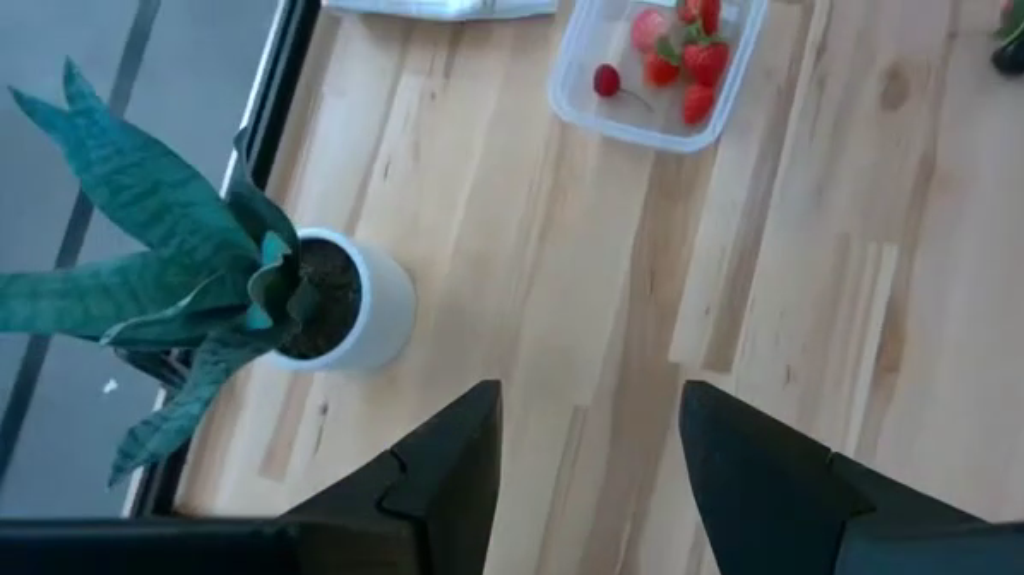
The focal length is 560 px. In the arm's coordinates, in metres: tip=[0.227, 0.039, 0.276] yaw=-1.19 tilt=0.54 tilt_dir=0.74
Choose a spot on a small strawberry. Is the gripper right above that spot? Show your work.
Small strawberry: at (697, 100)
Going straight down, the gripper lands at: (654, 401)
Error right in the image ≈ 0.038 m
Error up in the image ≈ 0.212 m
Image right, in the arm's axes = (cos(yaw), sin(yaw)) = (cos(-1.19), sin(-1.19)) = (0.372, -0.928)
Image up, in the arm's axes = (-sin(yaw), cos(yaw)) = (0.928, 0.372)
Move = error right × image right + error up × image up = 0.038 × (0.372, -0.928) + 0.212 × (0.928, 0.372) = (0.211, 0.044) m
New position = tip + move = (0.227, 0.039) + (0.211, 0.044) = (0.438, 0.083) m
Distance to move = √(0.211² + 0.044²) = 0.216 m
Lined up (within 0.02 m)? 0.216 ≥ 0.02, so no
